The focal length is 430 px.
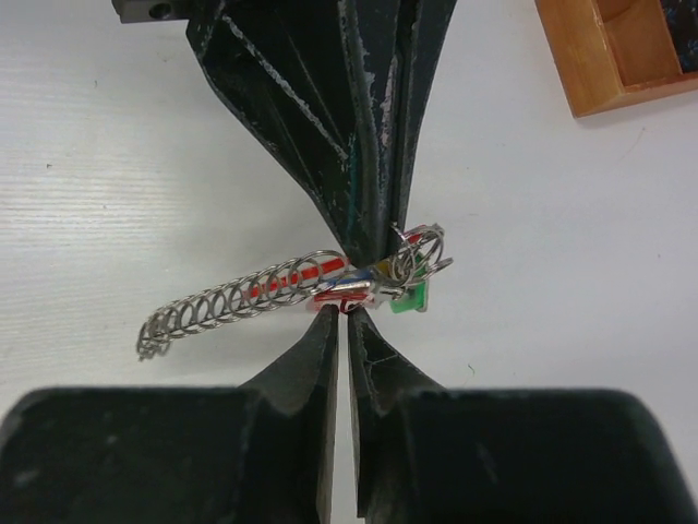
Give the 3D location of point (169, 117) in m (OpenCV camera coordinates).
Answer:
(-0.114, -0.093, 0.269)

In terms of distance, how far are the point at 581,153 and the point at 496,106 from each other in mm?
100

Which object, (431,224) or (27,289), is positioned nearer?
(27,289)

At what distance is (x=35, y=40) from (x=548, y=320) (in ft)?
1.35

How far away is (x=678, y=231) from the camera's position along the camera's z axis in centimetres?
43.1

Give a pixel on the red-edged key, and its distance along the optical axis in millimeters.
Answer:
(347, 298), 147 millimeters

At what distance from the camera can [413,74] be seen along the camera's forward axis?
10.5 cm

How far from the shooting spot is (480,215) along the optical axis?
345 mm

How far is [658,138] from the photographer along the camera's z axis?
1.428 ft

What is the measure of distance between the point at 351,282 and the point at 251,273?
0.14m

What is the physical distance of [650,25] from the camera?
39.2 centimetres

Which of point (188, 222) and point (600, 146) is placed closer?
point (188, 222)

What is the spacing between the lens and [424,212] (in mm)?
327

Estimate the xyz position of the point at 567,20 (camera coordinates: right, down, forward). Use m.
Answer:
(0.193, -0.214, 0.371)

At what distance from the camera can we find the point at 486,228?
346 mm

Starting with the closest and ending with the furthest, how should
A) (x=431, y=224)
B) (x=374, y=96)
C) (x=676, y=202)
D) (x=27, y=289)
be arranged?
(x=374, y=96)
(x=27, y=289)
(x=431, y=224)
(x=676, y=202)

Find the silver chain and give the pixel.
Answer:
[235,298]

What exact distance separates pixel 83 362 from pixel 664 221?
0.51 metres

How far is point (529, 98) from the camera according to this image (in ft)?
1.24
